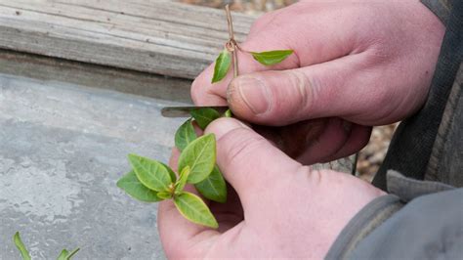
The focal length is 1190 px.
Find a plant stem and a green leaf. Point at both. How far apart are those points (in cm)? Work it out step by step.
Plant stem: at (231, 41), depth ≈ 57.8 cm
Green leaf: at (199, 157), depth ≈ 51.3 cm
Offset across the image ≈ 5.7 cm
Depth offset = 57.8 - 51.3 = 6.5 cm
Straight-line distance = √(offset across the image² + depth offset²) = √(5.7² + 6.5²) = 8.6 cm
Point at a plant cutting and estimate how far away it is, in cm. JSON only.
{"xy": [193, 151], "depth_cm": 51.5}
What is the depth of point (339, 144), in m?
0.640
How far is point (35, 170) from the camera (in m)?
0.734
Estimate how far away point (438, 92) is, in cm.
61.5
